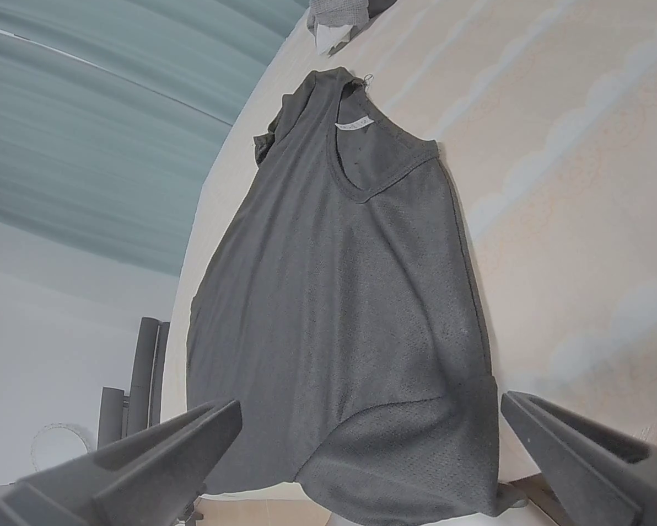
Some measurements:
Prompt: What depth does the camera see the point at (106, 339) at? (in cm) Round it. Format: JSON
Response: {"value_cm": 199}

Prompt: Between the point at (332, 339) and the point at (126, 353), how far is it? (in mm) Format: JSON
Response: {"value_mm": 2567}

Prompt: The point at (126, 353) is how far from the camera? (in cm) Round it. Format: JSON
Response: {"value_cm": 204}

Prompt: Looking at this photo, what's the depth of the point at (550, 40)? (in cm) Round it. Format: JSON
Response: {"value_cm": 11}

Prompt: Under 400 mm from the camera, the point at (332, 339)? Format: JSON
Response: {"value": true}

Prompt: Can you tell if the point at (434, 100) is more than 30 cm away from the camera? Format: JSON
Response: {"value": false}

